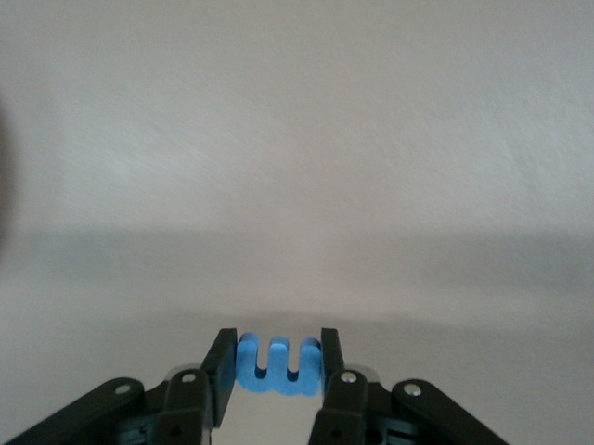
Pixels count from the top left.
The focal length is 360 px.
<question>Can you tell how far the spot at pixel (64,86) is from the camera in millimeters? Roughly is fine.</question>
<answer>approx. 215mm</answer>
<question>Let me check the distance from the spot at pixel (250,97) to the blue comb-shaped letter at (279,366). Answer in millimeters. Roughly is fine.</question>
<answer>approx. 144mm</answer>
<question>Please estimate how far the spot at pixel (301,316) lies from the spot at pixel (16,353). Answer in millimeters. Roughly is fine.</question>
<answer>approx. 188mm</answer>
